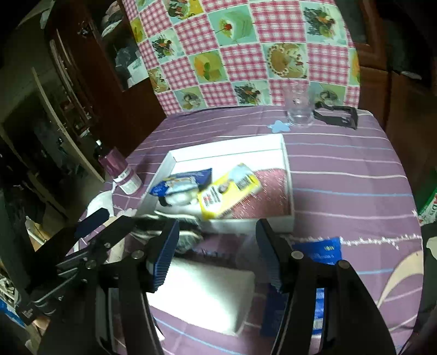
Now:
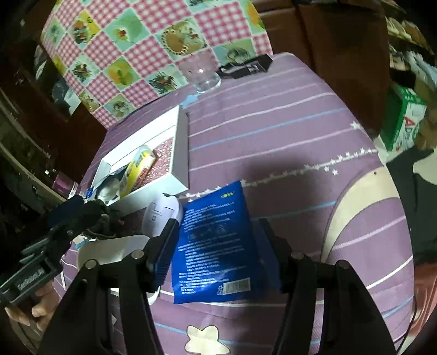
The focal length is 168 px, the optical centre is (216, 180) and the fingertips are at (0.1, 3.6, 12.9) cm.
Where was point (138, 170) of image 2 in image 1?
[240, 194]
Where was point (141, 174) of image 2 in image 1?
[244, 199]
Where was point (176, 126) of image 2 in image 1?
[286, 160]
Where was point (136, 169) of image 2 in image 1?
[239, 192]
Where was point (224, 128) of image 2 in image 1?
[327, 179]
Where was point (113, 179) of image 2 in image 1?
[194, 187]
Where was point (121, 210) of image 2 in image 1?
[206, 229]
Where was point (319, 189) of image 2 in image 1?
[386, 257]
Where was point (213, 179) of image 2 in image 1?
[316, 228]
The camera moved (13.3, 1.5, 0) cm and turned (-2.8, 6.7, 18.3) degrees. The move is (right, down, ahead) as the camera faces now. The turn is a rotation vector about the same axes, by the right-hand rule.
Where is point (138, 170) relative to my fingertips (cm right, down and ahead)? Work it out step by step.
In image 1: (240, 194)
Lens distortion: too large to triangulate
Depth by eye ≈ 24.2 cm
Right of the camera ≈ -12.2 cm
Down from the camera ≈ -1.5 cm
From the fingertips = (right, down, depth) − fingertips = (-12.2, -1.5, 24.2) − (0.1, 3.6, 12.9) = (-12.3, -5.1, 11.3) cm
Is that point where the fingertips would close? no
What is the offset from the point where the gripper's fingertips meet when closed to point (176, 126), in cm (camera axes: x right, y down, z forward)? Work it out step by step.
In image 1: (286, 160)
Lens distortion: too large to triangulate
Depth by eye ≈ 26.1 cm
Right of the camera ≈ -6.5 cm
Down from the camera ≈ -8.8 cm
From the fingertips = (right, down, depth) − fingertips = (-6.5, -8.8, 26.1) − (0.1, 3.6, 12.9) = (-6.6, -12.4, 13.2) cm
Is that point where the fingertips would close? no
